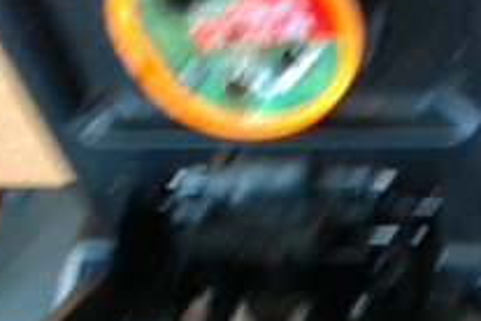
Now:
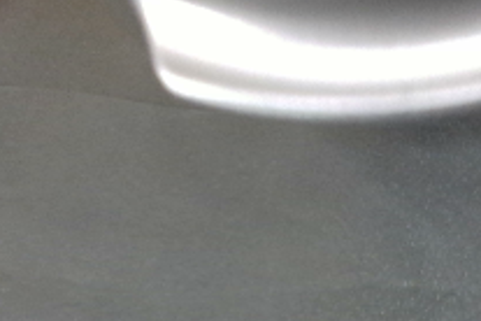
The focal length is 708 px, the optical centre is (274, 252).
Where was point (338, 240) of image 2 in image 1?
out of view
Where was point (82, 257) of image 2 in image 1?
out of view
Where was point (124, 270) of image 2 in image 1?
out of view
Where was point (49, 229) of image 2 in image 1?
out of view
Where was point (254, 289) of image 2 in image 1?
out of view
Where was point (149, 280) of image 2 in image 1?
out of view
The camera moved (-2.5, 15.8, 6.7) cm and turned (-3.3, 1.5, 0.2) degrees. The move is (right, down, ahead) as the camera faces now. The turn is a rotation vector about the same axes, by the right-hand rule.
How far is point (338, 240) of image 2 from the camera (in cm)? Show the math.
Same point in image 1: out of view, so can't triangulate
Estimated depth: about 33.3 cm
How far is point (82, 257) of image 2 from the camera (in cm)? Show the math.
Same point in image 1: out of view, so can't triangulate
Estimated depth: about 35.3 cm
